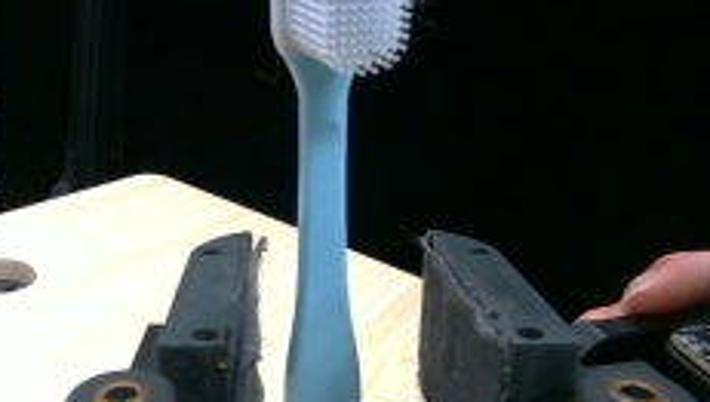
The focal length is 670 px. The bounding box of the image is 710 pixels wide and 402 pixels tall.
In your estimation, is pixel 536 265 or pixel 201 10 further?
pixel 201 10

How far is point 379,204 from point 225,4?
0.478 meters

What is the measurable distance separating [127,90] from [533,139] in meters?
0.859

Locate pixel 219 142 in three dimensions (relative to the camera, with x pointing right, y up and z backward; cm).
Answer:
(-27.8, 11.9, -135.5)

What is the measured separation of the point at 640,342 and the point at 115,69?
1398 mm

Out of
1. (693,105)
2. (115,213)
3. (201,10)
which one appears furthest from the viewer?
(201,10)

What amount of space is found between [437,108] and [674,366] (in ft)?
3.261

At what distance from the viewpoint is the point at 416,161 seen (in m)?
1.171

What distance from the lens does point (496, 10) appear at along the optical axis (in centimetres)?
105.2

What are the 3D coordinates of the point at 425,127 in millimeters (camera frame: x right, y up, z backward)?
(116, 123, -1148)

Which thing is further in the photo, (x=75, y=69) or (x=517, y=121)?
(x=75, y=69)

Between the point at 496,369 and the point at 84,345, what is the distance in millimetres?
371

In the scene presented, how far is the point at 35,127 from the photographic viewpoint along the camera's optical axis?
1.410 meters

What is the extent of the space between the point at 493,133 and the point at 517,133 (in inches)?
1.52

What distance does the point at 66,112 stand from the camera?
1.422 meters

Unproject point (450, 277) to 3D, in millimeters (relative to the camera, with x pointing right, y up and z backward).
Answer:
(13, -11, -92)

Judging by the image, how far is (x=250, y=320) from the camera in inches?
3.62

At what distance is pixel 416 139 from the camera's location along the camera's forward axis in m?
1.161

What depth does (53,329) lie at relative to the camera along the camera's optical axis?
400mm

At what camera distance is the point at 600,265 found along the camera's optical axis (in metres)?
1.079

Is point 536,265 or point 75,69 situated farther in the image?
point 75,69

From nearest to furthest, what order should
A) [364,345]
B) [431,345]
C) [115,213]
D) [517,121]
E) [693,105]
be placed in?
[431,345]
[364,345]
[115,213]
[693,105]
[517,121]

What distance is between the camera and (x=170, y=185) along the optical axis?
0.640 meters
